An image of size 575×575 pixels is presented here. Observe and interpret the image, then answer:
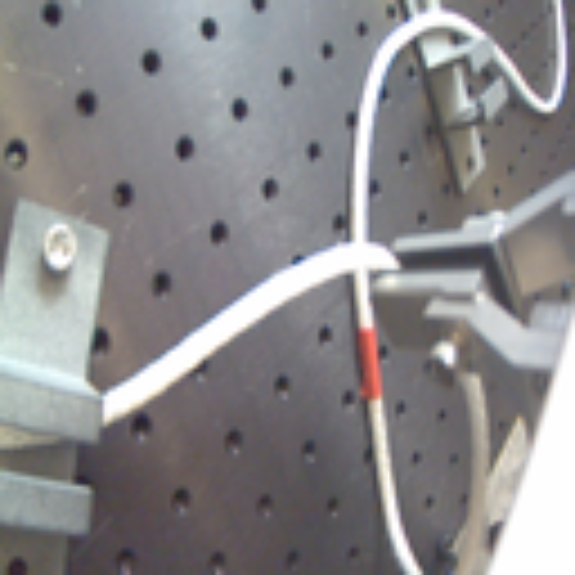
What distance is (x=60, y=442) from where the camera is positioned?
12.4cm

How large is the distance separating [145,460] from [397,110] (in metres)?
0.159

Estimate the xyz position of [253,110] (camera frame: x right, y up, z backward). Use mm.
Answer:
(-14, 49, -167)

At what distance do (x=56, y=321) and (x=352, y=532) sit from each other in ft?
0.464

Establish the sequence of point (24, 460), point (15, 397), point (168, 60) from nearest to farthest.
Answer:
point (15, 397)
point (24, 460)
point (168, 60)

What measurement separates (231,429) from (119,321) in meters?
0.050

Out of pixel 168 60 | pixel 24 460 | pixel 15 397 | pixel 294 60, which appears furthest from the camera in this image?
pixel 294 60

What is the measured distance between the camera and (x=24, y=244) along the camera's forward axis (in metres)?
0.118

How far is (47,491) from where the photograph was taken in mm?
100

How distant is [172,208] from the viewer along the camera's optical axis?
0.149 metres

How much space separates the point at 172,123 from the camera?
14.8cm

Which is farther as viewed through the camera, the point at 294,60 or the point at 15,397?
the point at 294,60

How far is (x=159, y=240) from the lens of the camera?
147 mm

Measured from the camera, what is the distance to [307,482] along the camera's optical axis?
183mm

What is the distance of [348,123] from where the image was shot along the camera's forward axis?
20.0 cm

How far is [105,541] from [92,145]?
9.3 cm

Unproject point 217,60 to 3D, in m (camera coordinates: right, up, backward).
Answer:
(-0.026, 0.061, -0.158)

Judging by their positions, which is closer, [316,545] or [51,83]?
[51,83]

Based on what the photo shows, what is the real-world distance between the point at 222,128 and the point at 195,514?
0.332 ft

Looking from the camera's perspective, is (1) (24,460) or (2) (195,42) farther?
(2) (195,42)

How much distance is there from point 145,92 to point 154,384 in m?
0.071

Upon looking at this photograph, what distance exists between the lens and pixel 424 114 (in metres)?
0.226

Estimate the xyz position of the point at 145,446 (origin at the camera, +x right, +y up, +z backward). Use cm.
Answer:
(-4.7, -3.8, -14.4)
